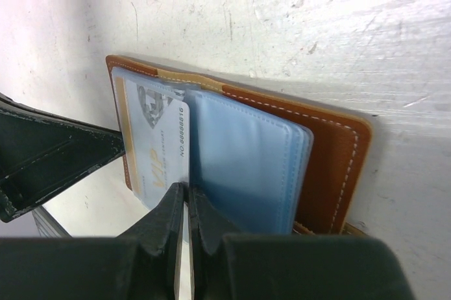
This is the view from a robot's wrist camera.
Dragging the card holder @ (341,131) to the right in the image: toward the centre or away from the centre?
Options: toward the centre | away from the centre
away from the centre
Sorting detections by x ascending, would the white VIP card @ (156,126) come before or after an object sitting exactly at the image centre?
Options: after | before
before
